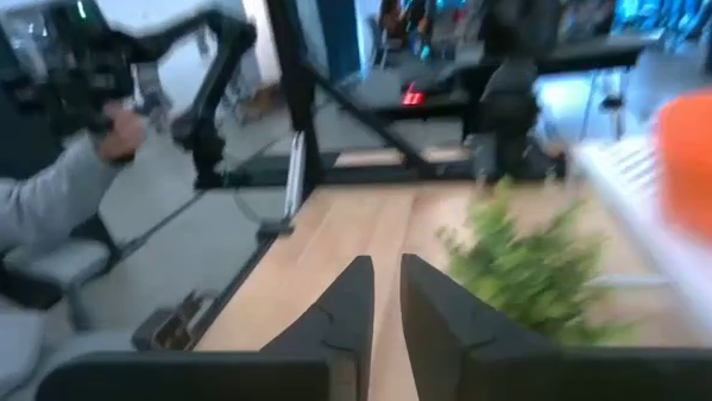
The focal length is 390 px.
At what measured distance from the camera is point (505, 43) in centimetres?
39.8

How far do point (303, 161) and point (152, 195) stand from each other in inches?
119.89

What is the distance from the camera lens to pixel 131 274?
2173mm

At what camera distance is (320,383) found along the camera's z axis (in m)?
0.035

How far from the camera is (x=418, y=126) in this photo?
1.070 m

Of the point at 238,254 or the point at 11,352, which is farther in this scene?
the point at 238,254

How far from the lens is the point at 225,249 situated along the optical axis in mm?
2257

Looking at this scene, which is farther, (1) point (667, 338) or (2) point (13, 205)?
(2) point (13, 205)

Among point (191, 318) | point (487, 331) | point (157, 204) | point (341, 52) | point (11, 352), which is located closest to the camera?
point (487, 331)

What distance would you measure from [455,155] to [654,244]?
57.0cm

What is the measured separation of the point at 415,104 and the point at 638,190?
0.818 metres

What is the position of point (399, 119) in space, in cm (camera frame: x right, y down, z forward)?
(12.0, -22.1, 106.7)

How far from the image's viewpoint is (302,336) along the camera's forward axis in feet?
0.202

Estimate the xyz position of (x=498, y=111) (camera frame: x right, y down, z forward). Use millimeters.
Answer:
(225, -140, 613)

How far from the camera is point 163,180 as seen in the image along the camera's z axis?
358.8 centimetres

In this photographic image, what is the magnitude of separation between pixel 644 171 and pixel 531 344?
0.986 ft

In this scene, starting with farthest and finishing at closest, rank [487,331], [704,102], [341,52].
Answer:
[341,52] → [704,102] → [487,331]

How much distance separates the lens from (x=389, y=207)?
2.088ft

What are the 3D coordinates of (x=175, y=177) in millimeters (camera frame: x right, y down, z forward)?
(-1704, -212, 3610)

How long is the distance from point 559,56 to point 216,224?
223.0 centimetres

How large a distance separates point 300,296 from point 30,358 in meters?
0.506

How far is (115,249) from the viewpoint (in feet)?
7.904

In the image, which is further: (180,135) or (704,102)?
(180,135)
